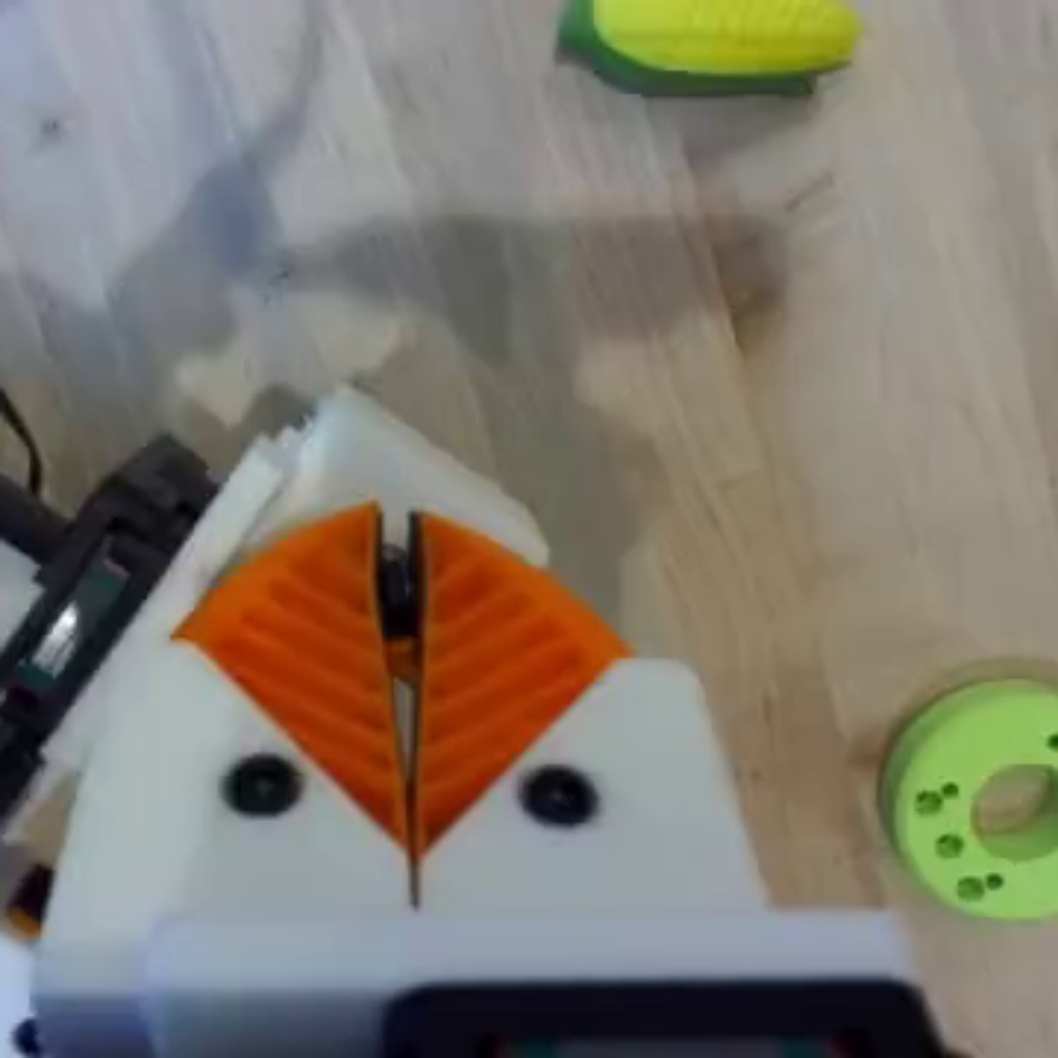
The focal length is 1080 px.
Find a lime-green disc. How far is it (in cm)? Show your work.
Position in the image: (1006, 724)
Endpoints: (1013, 680), (1013, 918)
Size in pixels = 918 - 680 = 238 px
Real size ≈ 8.9 cm
Distance = focal length · real size / size in pixels = 1080 · 8.9 / 238 = 40.4 cm
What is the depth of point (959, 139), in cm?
35.4
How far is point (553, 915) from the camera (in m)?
0.106
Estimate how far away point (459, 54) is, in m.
0.354
